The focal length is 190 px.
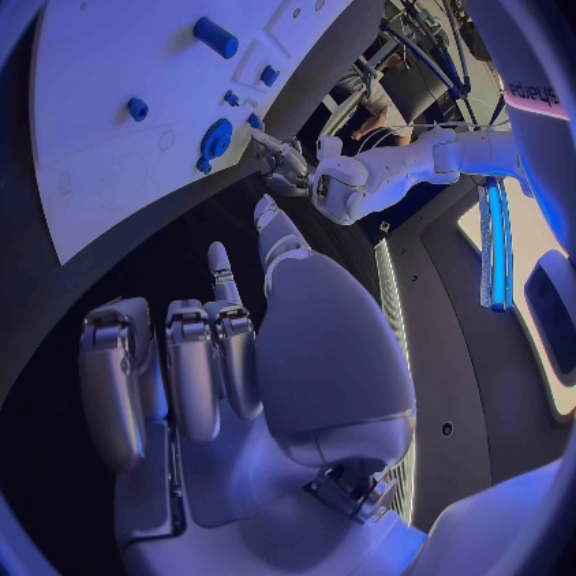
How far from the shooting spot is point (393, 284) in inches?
82.99

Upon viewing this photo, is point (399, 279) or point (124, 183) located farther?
point (399, 279)

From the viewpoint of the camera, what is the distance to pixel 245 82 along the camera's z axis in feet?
0.601

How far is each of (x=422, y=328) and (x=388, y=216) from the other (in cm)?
177.4

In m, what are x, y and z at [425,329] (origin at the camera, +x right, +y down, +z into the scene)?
(1.258, 0.307, 1.419)

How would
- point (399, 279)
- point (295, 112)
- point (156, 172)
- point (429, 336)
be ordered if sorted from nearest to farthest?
point (156, 172)
point (295, 112)
point (429, 336)
point (399, 279)

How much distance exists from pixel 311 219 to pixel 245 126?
1.464 metres

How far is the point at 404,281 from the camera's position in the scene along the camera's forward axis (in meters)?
1.985

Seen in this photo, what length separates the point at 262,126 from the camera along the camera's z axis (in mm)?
301

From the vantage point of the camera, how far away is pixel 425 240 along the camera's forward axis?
6.764ft

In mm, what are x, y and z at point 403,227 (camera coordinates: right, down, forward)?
(1903, -775, 2644)

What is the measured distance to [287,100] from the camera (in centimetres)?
35.3

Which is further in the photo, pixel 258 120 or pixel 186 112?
pixel 258 120

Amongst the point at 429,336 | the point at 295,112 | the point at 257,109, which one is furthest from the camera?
the point at 429,336

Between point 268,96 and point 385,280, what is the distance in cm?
242.9

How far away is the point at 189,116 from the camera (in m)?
0.159

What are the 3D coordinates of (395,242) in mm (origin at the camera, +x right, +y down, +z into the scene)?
(1691, -559, 2604)

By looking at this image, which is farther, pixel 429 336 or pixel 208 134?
pixel 429 336

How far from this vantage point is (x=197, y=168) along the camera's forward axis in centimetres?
25.9

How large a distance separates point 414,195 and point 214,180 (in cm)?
325.8

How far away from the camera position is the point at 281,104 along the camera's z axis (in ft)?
1.147

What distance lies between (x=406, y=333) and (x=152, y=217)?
6.392 ft

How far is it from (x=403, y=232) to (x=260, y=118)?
296.9cm
